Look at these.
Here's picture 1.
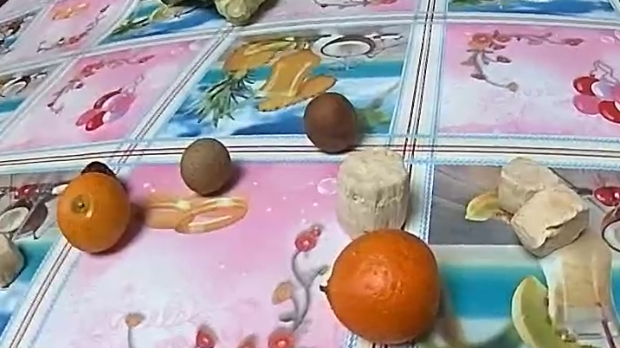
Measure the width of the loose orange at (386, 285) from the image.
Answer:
3.3 centimeters.
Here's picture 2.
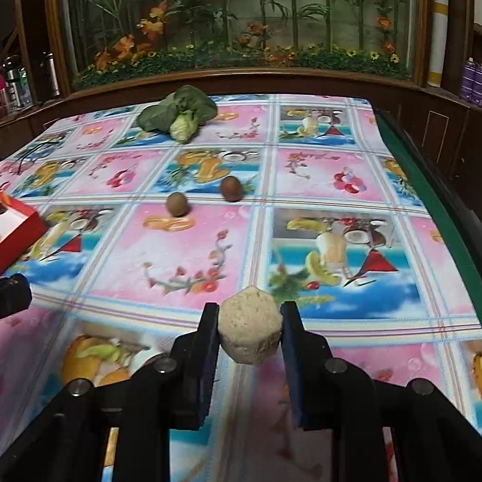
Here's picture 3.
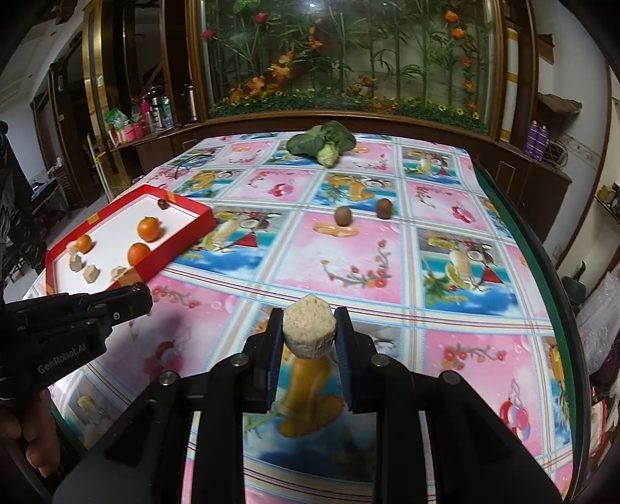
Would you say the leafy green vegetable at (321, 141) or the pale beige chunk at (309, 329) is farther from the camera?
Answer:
The leafy green vegetable.
